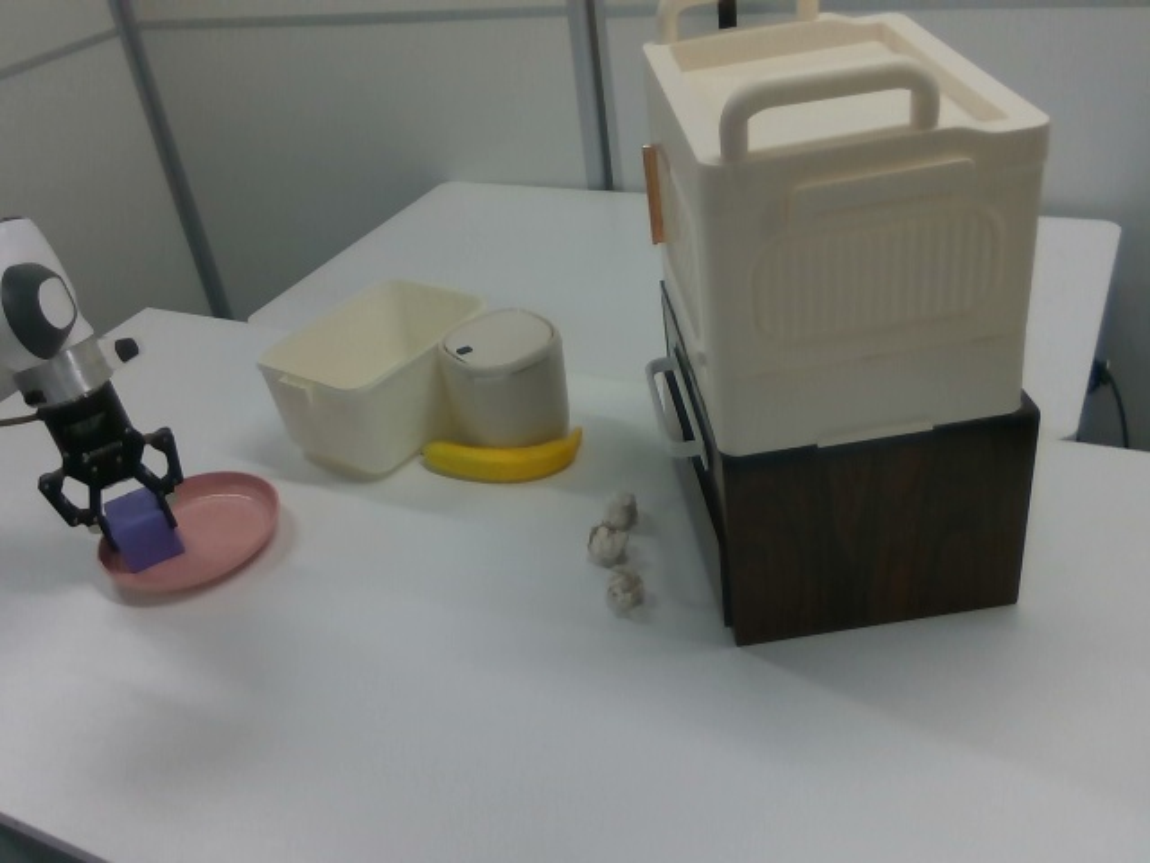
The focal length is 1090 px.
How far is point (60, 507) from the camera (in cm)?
113.7
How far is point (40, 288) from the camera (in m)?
0.99
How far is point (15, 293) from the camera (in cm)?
96.7
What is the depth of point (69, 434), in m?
1.10
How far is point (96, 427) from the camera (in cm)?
110.8
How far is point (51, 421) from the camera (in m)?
1.10
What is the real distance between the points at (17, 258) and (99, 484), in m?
0.25
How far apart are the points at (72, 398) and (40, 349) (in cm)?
11.6
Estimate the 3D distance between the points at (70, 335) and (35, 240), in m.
0.10
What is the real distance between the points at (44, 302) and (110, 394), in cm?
15.7
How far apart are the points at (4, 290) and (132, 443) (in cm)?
23.6
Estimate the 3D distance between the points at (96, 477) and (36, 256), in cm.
23.5
